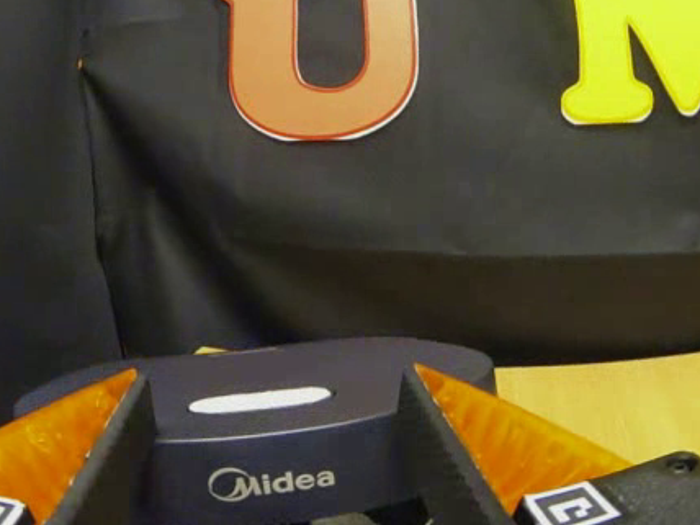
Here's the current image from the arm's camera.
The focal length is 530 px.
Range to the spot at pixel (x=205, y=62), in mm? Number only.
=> 616
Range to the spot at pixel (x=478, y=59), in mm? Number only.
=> 518
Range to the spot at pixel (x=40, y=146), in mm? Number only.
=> 627
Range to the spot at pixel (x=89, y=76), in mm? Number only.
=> 653
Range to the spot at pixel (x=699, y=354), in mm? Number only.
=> 558
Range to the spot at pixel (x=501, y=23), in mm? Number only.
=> 498
